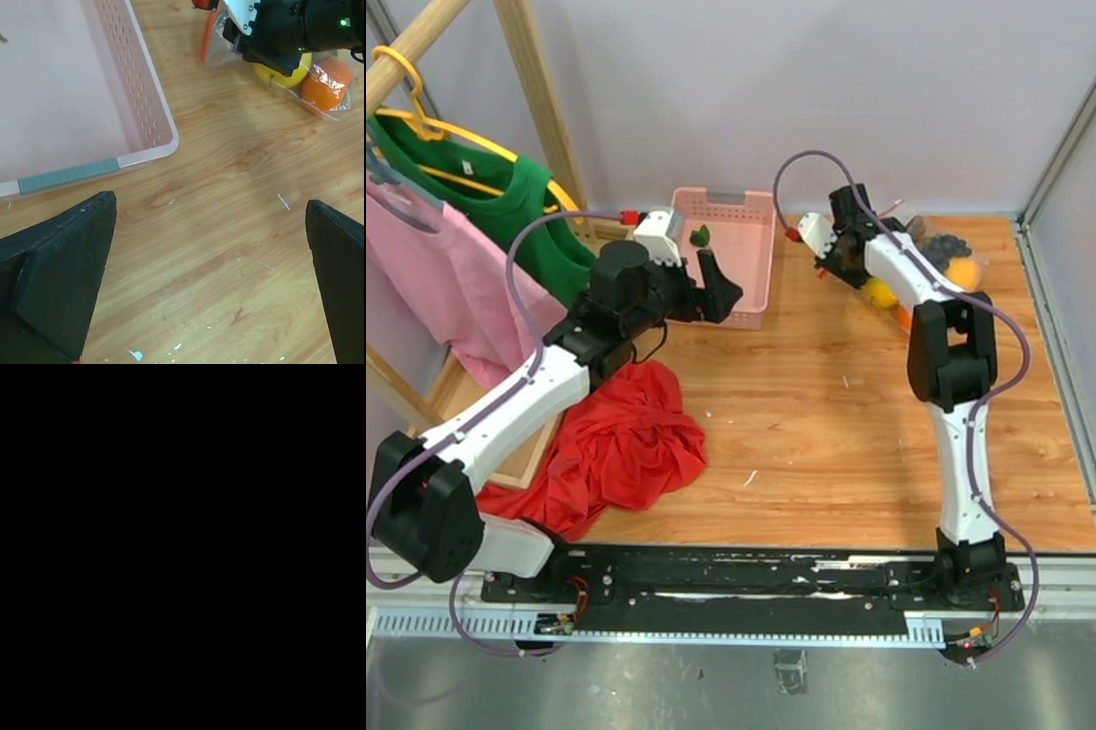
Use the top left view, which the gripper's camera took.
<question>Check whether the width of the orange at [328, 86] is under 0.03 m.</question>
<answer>no</answer>
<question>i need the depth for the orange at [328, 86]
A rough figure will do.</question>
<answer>47 cm</answer>
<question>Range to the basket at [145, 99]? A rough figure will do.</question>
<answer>37 cm</answer>
